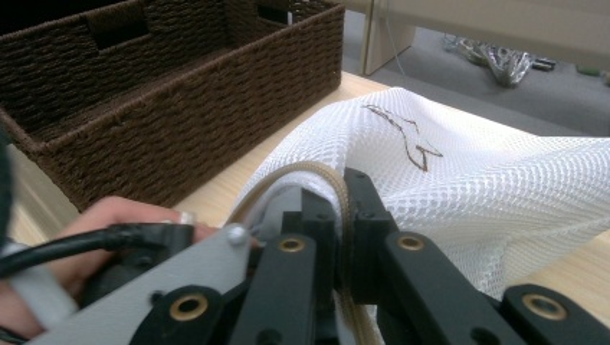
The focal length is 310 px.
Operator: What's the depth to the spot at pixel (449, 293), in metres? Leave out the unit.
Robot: 0.056
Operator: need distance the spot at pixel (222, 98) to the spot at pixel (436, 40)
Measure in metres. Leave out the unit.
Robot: 2.165
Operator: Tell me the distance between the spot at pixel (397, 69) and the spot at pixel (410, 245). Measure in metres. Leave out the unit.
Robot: 1.916
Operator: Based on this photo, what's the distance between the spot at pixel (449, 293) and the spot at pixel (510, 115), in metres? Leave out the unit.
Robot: 1.768
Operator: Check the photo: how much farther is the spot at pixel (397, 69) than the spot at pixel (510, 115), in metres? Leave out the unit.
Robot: 0.308
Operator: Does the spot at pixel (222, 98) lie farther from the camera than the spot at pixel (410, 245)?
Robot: yes
